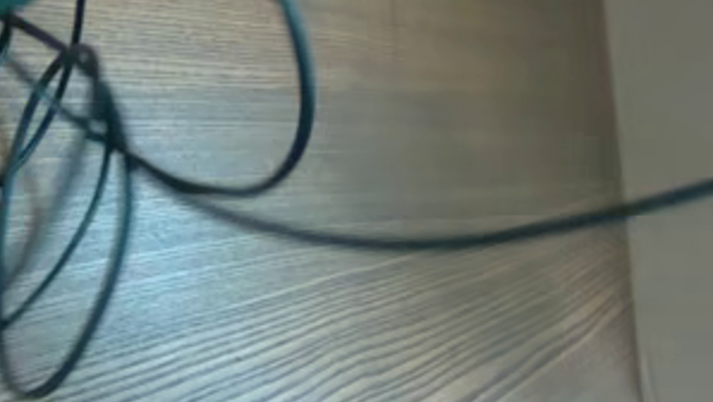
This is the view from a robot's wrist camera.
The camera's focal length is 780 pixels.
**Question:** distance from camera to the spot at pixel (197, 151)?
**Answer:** ~0.402 meters

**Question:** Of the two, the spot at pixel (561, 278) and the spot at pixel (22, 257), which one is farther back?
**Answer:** the spot at pixel (561, 278)

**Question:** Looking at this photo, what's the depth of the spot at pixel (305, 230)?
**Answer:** ~0.471 meters

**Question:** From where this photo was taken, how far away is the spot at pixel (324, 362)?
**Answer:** ~0.481 meters

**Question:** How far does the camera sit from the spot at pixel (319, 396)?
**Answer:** ~0.477 meters

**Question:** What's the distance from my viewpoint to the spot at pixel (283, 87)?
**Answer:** ~0.463 meters

